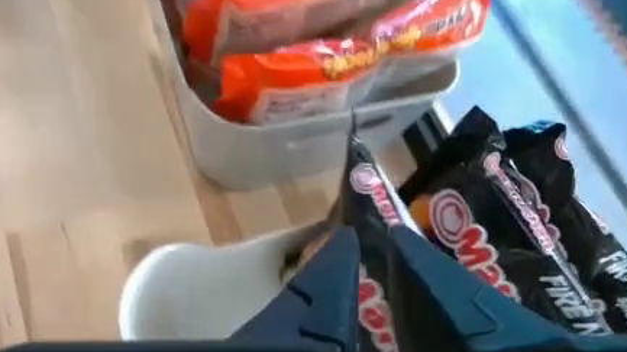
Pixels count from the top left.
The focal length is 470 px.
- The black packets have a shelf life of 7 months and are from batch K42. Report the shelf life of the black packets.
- 7 months
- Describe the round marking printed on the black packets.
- a pinkish-red and white circular swirl
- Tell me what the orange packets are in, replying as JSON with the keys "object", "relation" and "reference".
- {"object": "orange packets", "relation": "in", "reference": "light grey bin"}
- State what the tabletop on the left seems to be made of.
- The tabletop seems to be made of light-coloured wood.
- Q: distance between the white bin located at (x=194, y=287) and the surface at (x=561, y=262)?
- approximately 13.7 cm
